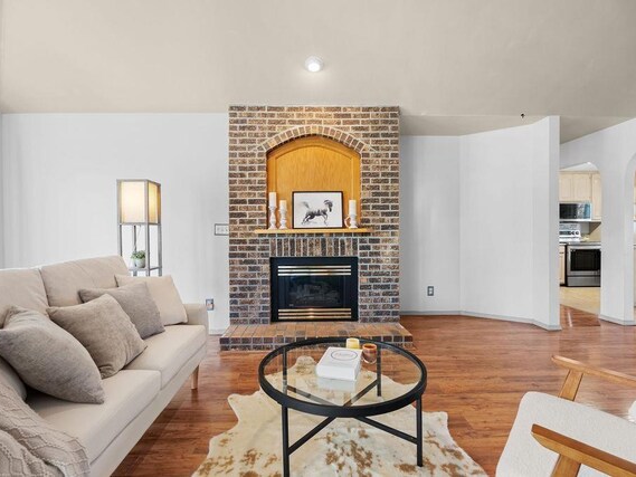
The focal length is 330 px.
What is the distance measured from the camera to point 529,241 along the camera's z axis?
12.9ft

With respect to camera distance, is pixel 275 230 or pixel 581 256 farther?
pixel 581 256

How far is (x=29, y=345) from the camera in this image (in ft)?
3.88

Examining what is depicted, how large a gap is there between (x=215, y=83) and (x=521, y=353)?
3830 millimetres

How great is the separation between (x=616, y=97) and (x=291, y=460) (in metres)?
4.58

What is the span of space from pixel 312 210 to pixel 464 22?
7.08 ft

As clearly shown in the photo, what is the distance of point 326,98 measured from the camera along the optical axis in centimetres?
344

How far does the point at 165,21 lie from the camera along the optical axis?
2723 mm

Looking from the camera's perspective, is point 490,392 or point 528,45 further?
point 528,45

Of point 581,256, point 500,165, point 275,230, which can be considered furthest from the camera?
point 581,256

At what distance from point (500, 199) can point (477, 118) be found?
104 centimetres

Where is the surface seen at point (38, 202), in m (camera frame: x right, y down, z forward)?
(-3.12, -0.40, 3.66)

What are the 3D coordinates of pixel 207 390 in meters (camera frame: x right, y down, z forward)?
(-0.79, 1.08, 2.34)

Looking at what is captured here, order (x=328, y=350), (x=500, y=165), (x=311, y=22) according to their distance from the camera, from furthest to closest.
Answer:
(x=500, y=165) > (x=311, y=22) > (x=328, y=350)

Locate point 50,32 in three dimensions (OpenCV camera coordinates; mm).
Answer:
(-2243, -1725, 2753)

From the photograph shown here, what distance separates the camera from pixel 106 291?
75.2 inches

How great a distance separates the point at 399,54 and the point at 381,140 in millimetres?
838

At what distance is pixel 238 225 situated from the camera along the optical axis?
3552 mm

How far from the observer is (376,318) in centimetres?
361

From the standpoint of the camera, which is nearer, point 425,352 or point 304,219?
point 425,352

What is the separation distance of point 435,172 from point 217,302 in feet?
10.3

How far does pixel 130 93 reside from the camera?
131 inches

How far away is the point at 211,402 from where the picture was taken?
217 centimetres
